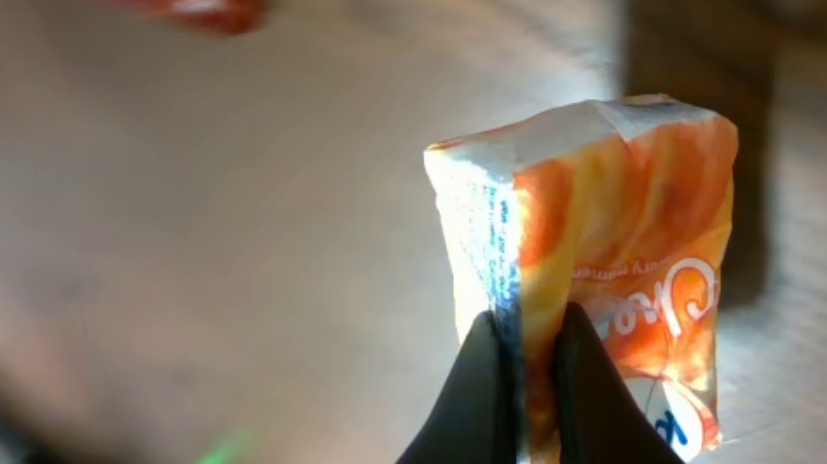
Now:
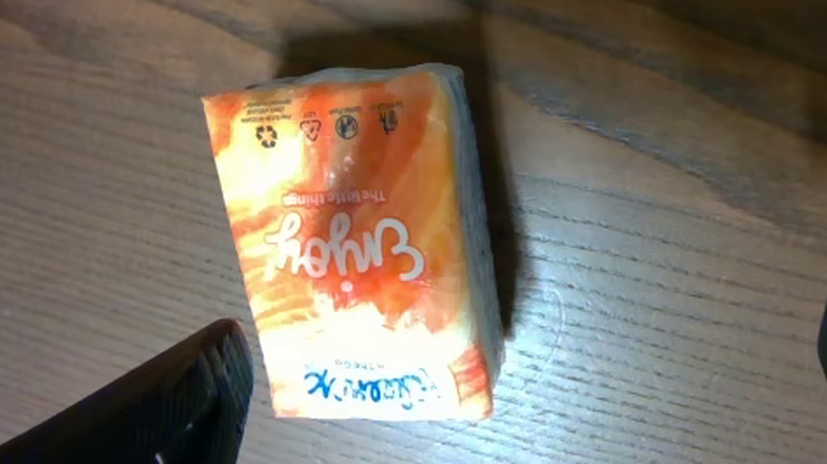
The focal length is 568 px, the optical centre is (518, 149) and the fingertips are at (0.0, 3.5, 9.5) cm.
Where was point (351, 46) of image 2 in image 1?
[660, 61]
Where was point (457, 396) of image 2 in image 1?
[702, 440]
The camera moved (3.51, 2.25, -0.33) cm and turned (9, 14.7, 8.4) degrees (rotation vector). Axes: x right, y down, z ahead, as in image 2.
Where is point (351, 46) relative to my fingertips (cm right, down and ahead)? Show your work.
Same point in image 1: (660, 61)
Lens distortion: small
With the camera's turn undone = (660, 61) rotated by (-9, -14.7, -8.4) degrees = (504, 144)
Shift in x = 504 - 351 = 153 px
Pixels from centre = 504 - 518 = -14 px
Depth = (focal length × move right - pixels from centre × move ahead) / shift = (568 × 3.51 - (-14) × (-0.33)) / 153 = (1993.68 - 4.62) / 153 = 1989.06 / 153 = 13.0 cm
Right of the camera = (x - centre x) × depth / focal length = (351 - 518) × 13.0 / 568 = -3.8 cm
Down from the camera = (y - centre y) × depth / focal length = (46 - 149) × 13.0 / 568 = -2.4 cm
From the fingertips = (right, down, depth) - fingertips = (-3.8, -2.4, 13.0) - (0.0, 3.5, 9.5) = (-3.8, -5.9, 3.5) cm
Between the fingers? no
